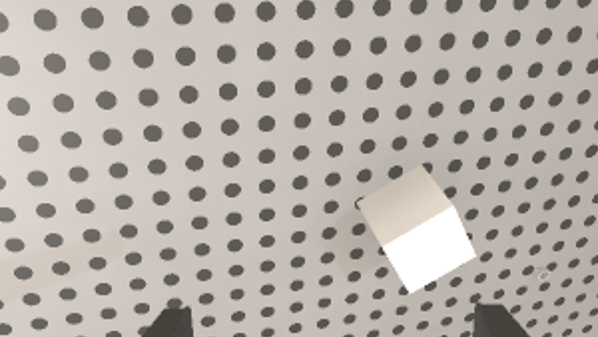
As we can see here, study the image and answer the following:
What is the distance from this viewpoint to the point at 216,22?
1.003 ft

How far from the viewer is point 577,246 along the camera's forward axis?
45.0cm

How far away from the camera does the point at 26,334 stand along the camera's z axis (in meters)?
0.369

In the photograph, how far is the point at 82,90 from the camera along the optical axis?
306 millimetres

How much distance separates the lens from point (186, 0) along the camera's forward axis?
0.298m

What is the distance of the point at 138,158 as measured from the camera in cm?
33.0

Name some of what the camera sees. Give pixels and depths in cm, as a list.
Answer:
- block (417,228): 34.2 cm

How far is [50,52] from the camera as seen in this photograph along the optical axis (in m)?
0.294

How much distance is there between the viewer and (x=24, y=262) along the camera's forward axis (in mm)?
344
